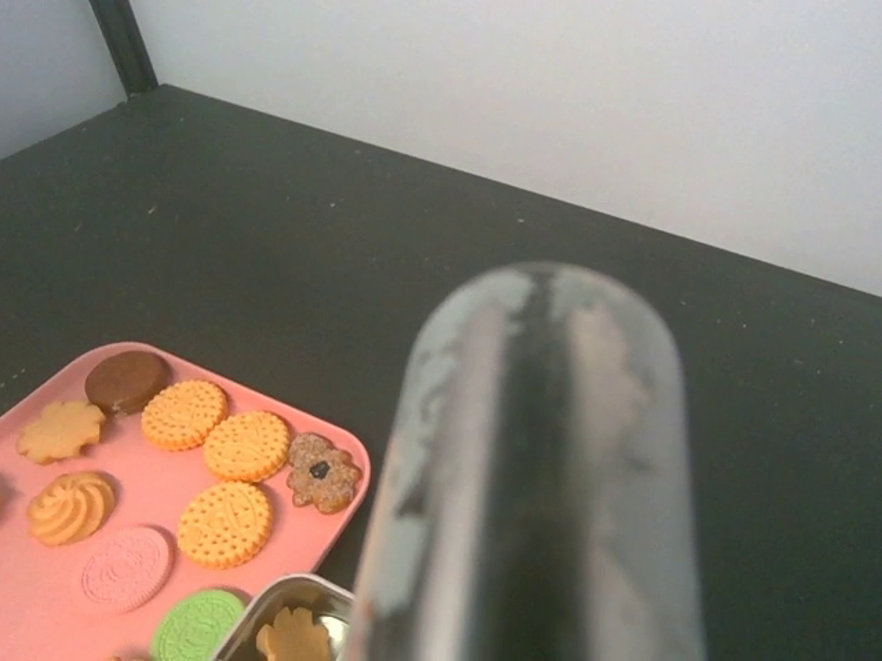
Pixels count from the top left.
To tow the orange cookie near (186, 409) toward the nearer side edge of the picture, do you pull it right? Answer: no
Because of the orange cookie, which side of the frame is the safe lane, left or right? Answer: right
